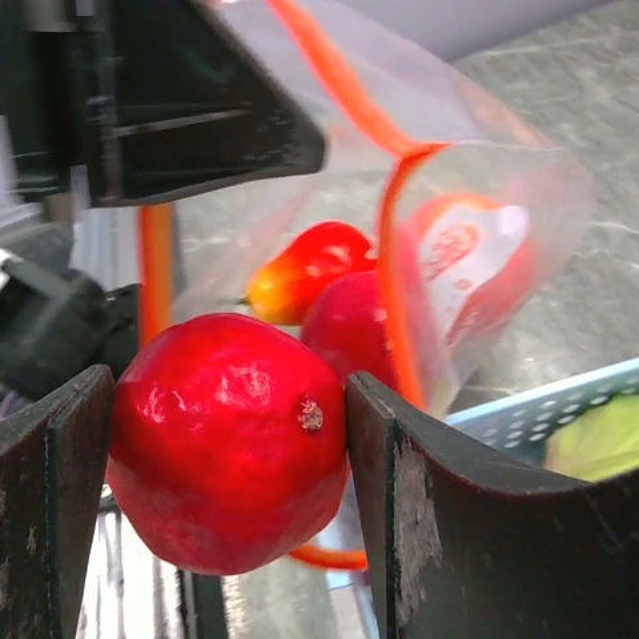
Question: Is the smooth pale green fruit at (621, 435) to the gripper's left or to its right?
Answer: right

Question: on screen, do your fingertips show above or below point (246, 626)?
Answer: above

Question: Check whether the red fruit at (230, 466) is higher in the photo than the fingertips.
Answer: no

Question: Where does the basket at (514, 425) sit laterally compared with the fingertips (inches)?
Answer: right: 5.8 inches

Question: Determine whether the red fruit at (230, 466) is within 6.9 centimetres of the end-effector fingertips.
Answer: yes

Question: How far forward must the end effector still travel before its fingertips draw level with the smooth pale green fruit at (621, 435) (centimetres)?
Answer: 2.9 centimetres

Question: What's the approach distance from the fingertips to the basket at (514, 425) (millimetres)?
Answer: 54 millimetres

